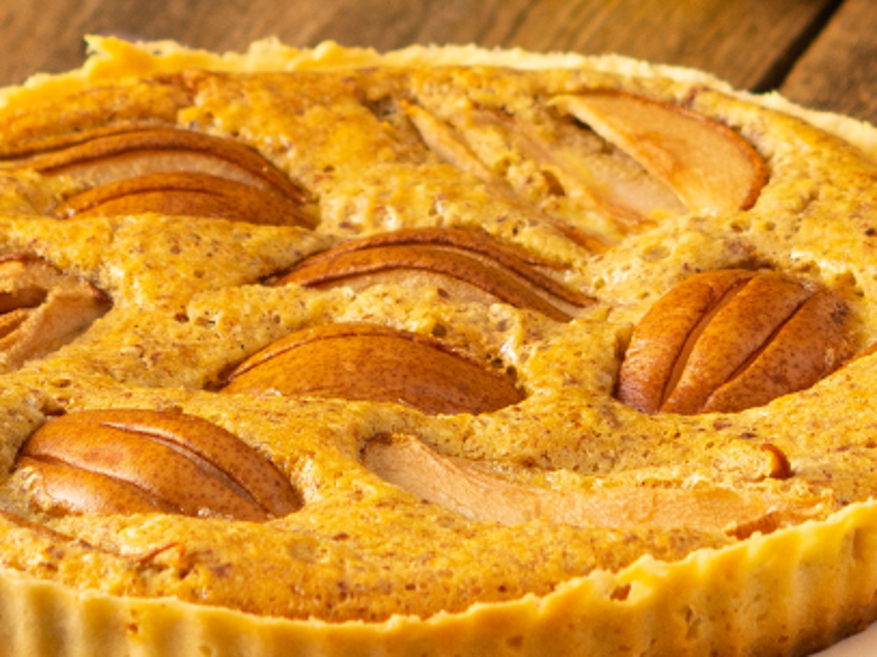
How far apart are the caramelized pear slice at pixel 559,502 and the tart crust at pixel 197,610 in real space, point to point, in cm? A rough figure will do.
7 cm or so.
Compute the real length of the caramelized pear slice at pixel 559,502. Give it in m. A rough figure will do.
around 0.07 m
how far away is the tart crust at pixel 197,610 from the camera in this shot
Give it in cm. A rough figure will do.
About 65 cm.
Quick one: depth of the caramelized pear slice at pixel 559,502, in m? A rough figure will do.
That's 0.69 m.
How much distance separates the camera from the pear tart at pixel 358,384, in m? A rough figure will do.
The camera is 0.72 m from the pear tart at pixel 358,384.
